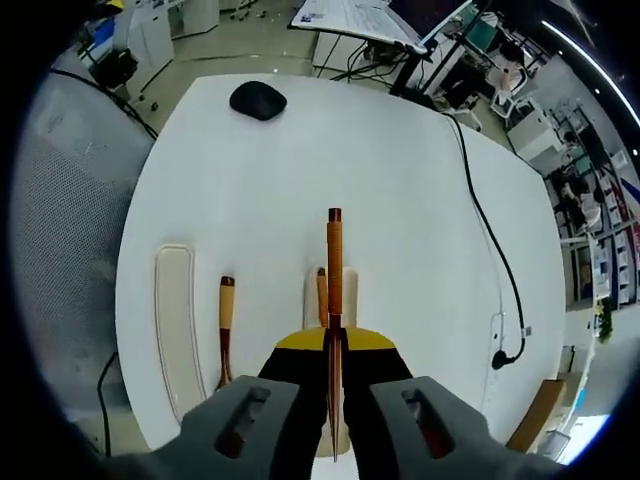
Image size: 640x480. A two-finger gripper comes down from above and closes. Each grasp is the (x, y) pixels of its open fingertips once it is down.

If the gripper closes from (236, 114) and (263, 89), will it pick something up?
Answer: Yes

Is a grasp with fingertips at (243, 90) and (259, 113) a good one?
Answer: No

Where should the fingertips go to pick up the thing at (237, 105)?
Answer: [[254, 125], [291, 99]]

